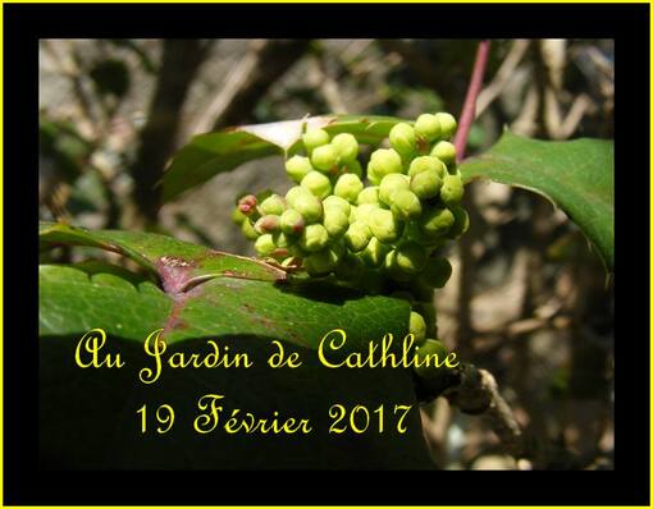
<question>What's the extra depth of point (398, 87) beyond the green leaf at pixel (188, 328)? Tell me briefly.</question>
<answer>Around 23.4cm, I think.</answer>
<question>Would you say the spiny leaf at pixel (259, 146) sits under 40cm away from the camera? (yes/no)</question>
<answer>yes</answer>
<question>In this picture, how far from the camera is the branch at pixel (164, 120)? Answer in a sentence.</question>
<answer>I'd estimate 36.1cm.</answer>
